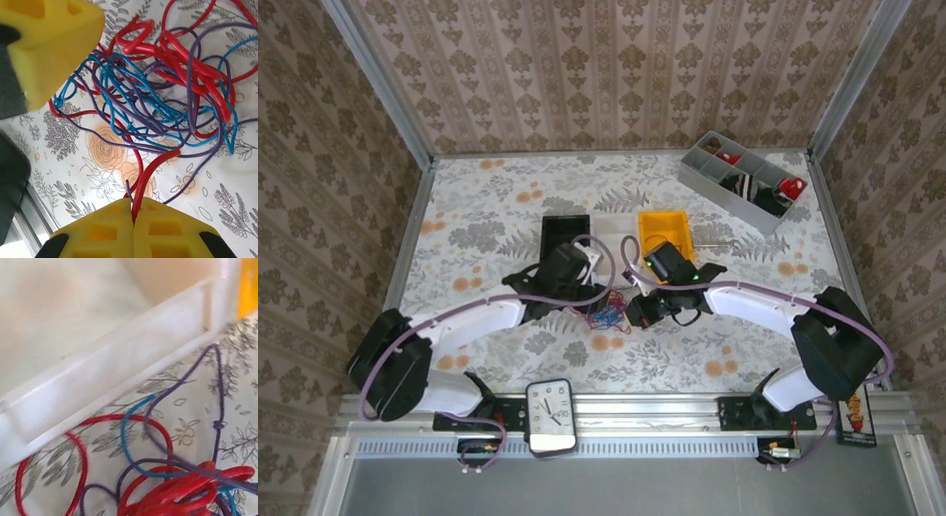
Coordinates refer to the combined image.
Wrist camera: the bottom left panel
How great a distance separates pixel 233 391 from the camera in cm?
20.4

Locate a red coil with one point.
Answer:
[175,513]

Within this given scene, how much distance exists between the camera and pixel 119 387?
0.496 feet

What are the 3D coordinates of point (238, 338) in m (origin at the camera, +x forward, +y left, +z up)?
(0.213, -0.055, 0.024)

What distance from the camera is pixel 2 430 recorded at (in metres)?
0.123

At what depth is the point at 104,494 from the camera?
0.172 meters

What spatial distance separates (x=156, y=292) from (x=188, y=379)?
45 millimetres

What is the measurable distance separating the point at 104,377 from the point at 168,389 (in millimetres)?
57

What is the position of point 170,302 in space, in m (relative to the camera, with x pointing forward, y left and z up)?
(0.154, -0.015, 0.032)

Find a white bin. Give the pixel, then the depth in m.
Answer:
(42, 304), 0.186 m

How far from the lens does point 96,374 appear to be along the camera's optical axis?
14.1 centimetres

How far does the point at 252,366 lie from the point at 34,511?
13.1cm

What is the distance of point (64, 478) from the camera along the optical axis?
0.554 ft

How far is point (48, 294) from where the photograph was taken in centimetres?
18.8

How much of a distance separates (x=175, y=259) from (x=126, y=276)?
3.6 cm

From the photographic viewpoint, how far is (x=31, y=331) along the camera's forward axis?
7.11 inches

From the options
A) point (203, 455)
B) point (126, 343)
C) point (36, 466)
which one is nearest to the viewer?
point (126, 343)

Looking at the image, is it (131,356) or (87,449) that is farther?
(87,449)

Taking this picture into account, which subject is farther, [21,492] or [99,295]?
[99,295]
